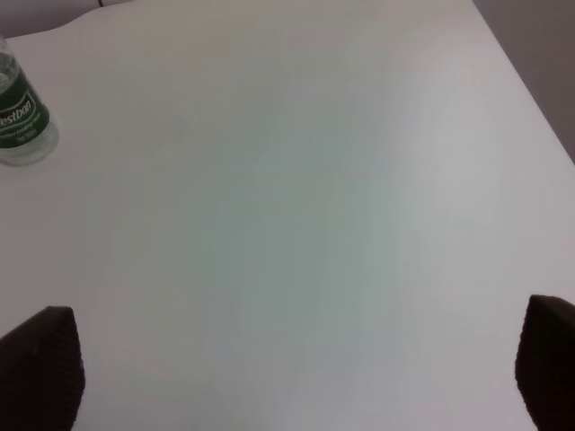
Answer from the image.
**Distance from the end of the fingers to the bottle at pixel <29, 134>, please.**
Estimated at 13.5 in.

